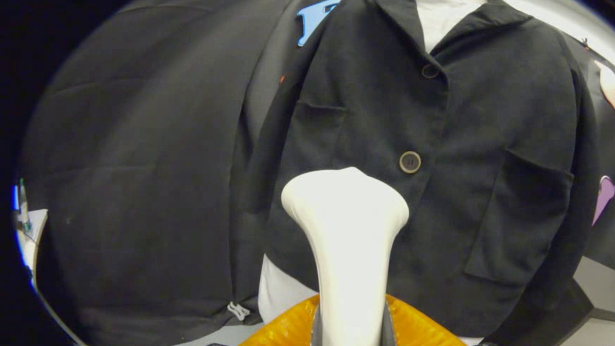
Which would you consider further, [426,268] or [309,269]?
[309,269]

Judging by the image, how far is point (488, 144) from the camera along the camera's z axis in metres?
0.169

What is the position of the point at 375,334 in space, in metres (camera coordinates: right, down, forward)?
(0.029, 0.089, 0.081)

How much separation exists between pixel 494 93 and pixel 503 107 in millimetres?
21

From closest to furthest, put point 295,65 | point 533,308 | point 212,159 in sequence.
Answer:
point 533,308
point 295,65
point 212,159

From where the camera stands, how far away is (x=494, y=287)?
0.144 metres

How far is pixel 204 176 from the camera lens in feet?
2.639

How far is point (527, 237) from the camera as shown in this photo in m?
0.132

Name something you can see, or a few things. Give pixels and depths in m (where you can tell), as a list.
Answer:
- dark jacket (464, 124): 0.186 m
- white garment steamer (346, 245): 0.119 m
- white table (598, 337)
- white shirt (441, 13)

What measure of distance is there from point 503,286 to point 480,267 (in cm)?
4.4

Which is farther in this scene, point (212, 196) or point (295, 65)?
point (212, 196)

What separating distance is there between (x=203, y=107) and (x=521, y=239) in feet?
2.990

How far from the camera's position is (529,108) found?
145 mm

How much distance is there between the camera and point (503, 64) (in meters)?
0.161

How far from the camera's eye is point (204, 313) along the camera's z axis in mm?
850

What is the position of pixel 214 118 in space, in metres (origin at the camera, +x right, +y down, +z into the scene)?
(-0.356, -0.243, 0.784)

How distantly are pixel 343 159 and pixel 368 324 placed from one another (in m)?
0.200

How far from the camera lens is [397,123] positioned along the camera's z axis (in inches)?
8.87
